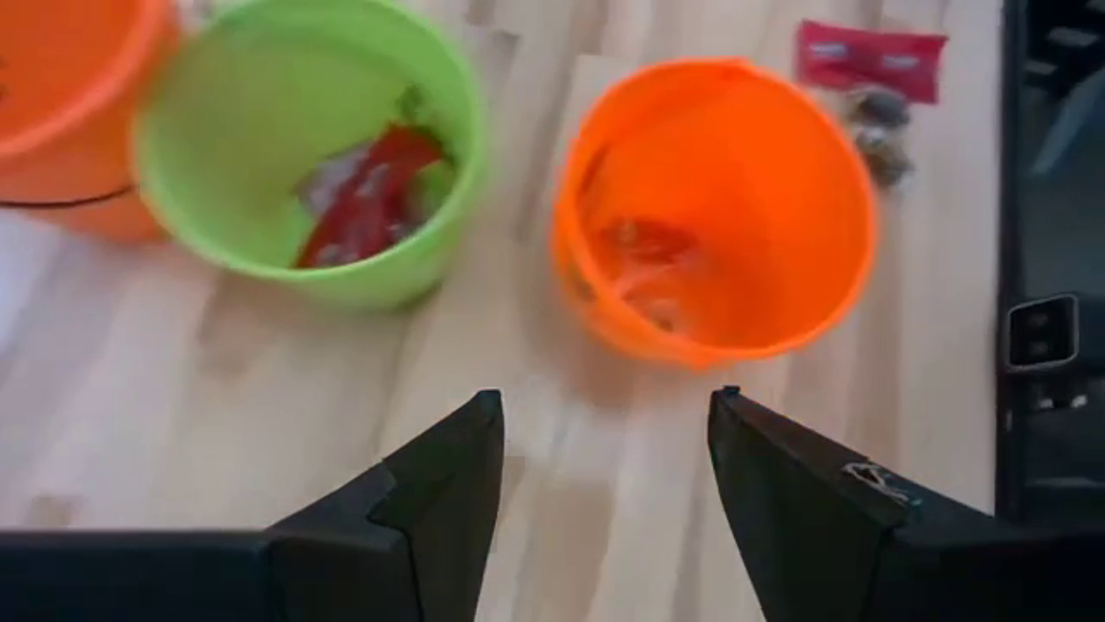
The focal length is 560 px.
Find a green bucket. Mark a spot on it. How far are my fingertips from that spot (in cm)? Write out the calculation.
Where the fingertips would meet: pixel (609, 414), depth ≈ 11.0 cm
Green bucket: pixel (278, 92), depth ≈ 30.0 cm
Ahead = object depth − fingertip depth = 30.0 − 11.0 = 19.0 cm
Right of the fingertips ≈ -16.1 cm
Down from the fingertips ≈ -14.0 cm
Distance = √(ahead² + right² + down²) = √(19.0² + (-16.1)² + (-14.0)²) = 28.6 cm
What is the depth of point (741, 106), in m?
0.27
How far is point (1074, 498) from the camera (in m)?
0.34
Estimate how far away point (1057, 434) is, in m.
0.34
